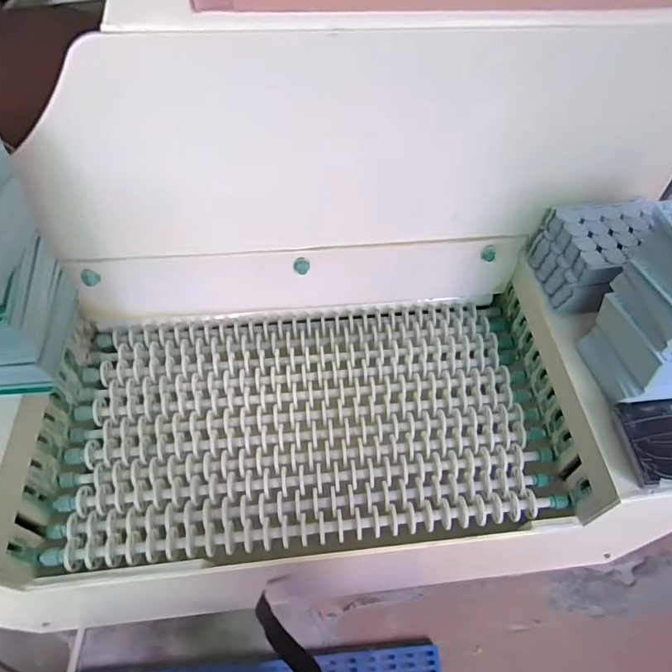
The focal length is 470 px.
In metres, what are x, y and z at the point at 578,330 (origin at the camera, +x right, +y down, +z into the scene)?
(0.336, -0.004, 0.627)

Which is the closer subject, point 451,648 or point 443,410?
point 443,410

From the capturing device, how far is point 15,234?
1.823ft

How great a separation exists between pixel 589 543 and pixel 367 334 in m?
0.608

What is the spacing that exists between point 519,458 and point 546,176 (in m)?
0.400

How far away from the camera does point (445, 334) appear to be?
78.0 centimetres

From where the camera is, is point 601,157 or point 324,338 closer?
point 601,157

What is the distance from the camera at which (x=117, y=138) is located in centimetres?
63.0

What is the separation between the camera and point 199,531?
583mm

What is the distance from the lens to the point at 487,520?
580 mm

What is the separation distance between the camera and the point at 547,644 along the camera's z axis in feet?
3.830

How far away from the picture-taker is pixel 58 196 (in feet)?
2.039

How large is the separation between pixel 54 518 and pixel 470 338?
662 mm

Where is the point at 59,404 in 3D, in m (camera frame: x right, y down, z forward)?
(-0.384, 0.102, 0.681)

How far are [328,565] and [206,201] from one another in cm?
104.0

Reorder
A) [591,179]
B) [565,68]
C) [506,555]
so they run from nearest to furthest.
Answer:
[565,68], [591,179], [506,555]

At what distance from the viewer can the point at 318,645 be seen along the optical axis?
121.2 centimetres

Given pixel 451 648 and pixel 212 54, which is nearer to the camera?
pixel 212 54

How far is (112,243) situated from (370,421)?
17.03 inches

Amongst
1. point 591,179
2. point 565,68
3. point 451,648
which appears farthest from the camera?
point 451,648

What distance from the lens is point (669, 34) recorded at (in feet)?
1.800

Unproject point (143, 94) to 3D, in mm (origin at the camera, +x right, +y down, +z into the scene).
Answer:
(-224, -278, 625)

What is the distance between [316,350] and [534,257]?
1.202 ft
